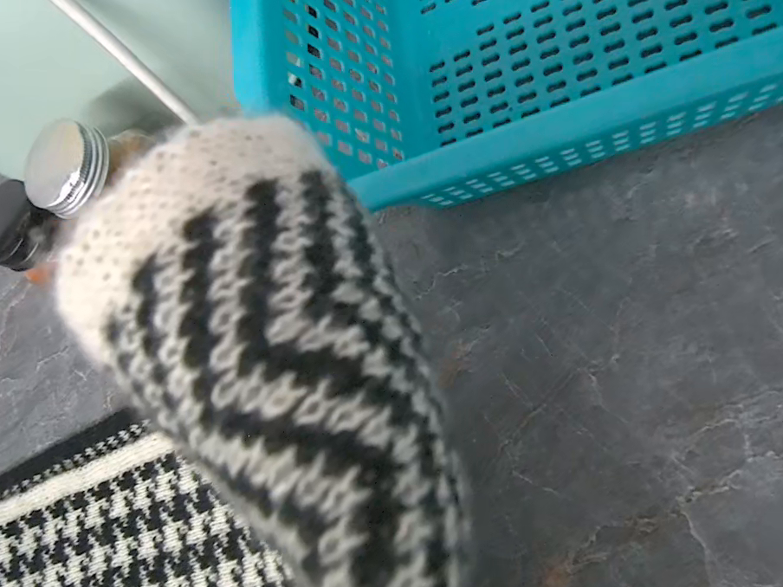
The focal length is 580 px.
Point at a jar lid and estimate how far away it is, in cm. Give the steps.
Position in the image: (67, 163)
Edges: (48, 211), (85, 126)
Apparent size = √((85 − 48)² + (211 − 126)²) = 93 px
Physical size ≈ 4.0 cm
Distance = focal length × physical size / apparent size = 580 × 4.0 / 93 = 24.9 cm
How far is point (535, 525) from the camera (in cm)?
26.5
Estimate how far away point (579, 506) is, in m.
0.259
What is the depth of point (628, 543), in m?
0.248
